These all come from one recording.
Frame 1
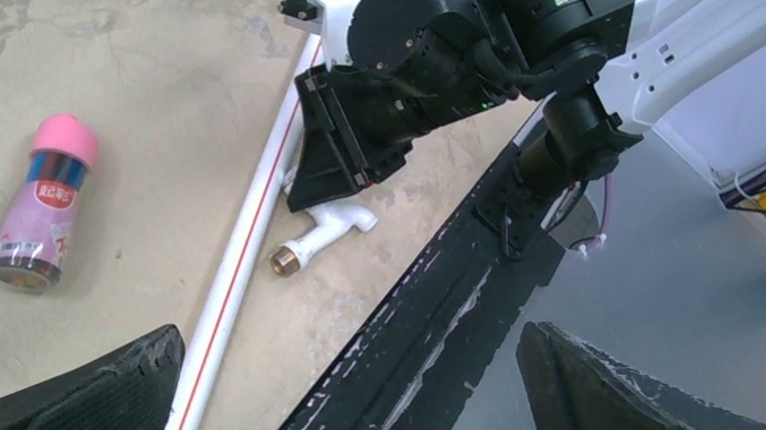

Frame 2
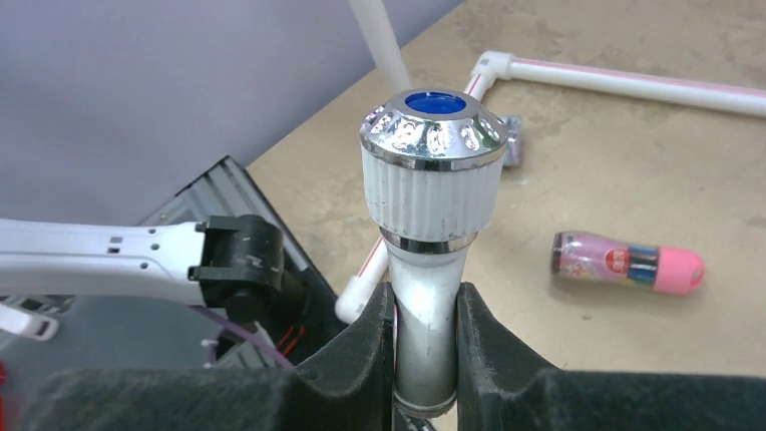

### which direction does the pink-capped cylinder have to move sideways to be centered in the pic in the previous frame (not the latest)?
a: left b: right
b

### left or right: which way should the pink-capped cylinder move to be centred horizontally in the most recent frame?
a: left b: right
a

